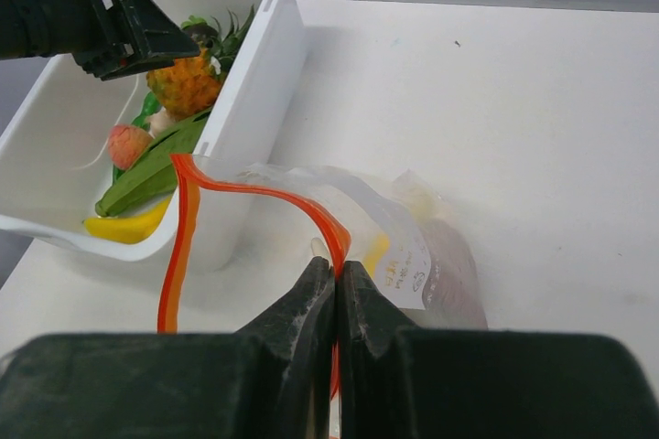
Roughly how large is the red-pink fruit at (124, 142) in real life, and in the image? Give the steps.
Real size ≈ 5.7 cm
Opposite edges: (111, 159), (138, 127)
Size in pixels = √((138 - 111)² + (159 - 127)²) = 42 px
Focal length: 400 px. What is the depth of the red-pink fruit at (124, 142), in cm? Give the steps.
Depth = focal length · real size / size in pixels = 400 · 5.7 / 42 = 54.3 cm
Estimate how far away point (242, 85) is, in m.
0.399
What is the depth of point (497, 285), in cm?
39.1
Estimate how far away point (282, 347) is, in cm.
6.9
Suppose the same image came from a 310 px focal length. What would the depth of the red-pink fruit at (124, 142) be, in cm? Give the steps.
Depth = focal length · real size / size in pixels = 310 · 5.7 / 42 = 42.1 cm
